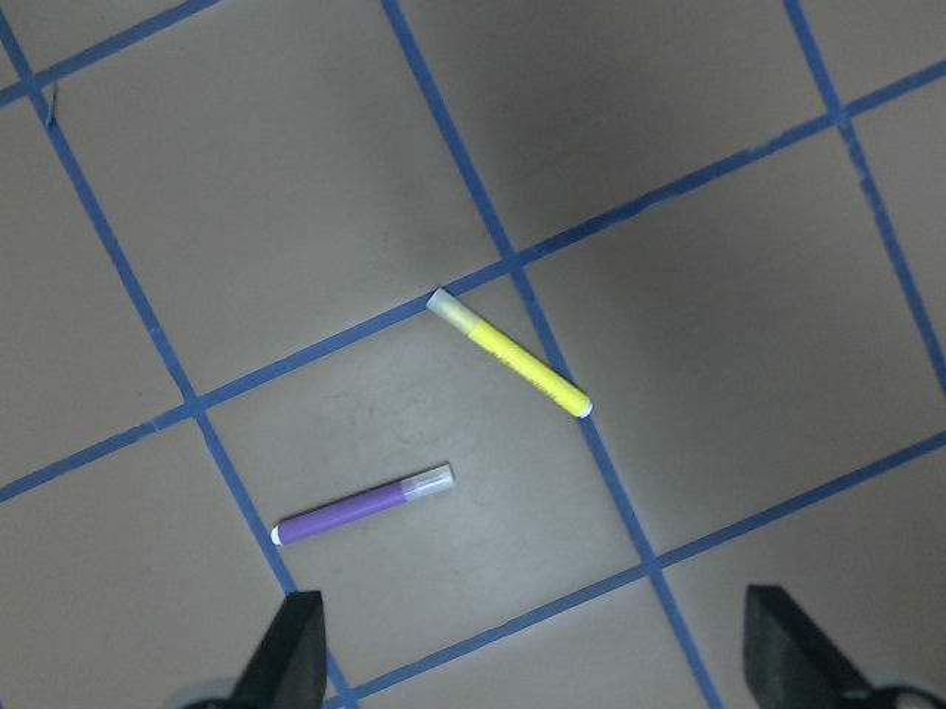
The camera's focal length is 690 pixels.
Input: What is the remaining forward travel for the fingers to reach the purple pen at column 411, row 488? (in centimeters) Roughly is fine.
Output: 31
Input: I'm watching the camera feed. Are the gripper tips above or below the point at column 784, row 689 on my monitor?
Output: above
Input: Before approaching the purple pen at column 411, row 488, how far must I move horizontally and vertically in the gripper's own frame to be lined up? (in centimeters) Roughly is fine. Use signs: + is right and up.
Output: -6, -7
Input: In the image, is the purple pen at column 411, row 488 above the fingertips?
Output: yes
